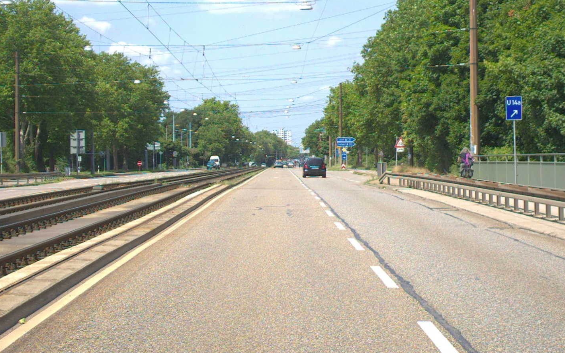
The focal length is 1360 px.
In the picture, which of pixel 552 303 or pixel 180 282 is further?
pixel 180 282

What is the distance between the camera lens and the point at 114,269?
16.8 metres

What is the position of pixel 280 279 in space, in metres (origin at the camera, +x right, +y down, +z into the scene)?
(-0.02, 1.18, 15.78)

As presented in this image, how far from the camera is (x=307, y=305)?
13085 mm

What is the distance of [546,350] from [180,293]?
4.94 metres

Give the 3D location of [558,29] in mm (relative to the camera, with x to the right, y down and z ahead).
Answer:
(11899, -6285, 58616)

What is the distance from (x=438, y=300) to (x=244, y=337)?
132 inches

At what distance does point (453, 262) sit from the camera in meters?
18.6

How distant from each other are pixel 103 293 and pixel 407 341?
4438 mm

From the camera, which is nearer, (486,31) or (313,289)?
(313,289)

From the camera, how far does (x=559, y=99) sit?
55.1 m

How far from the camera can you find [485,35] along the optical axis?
6728cm

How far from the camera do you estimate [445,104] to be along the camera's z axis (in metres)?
75.8

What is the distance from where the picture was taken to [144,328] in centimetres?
1139

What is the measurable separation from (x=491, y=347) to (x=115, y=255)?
8.01m

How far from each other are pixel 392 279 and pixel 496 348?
5.24 metres

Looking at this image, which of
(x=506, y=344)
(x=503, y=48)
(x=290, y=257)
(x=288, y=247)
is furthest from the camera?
(x=503, y=48)

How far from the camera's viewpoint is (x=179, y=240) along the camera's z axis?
22.5 metres

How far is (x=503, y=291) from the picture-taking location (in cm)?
1460

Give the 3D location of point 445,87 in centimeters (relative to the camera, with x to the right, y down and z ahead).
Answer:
(919, -496, 7667)

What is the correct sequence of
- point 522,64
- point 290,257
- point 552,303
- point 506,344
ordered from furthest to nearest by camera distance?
point 522,64, point 290,257, point 552,303, point 506,344

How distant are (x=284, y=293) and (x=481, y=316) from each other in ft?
8.46

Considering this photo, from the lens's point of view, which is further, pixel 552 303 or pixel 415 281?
pixel 415 281
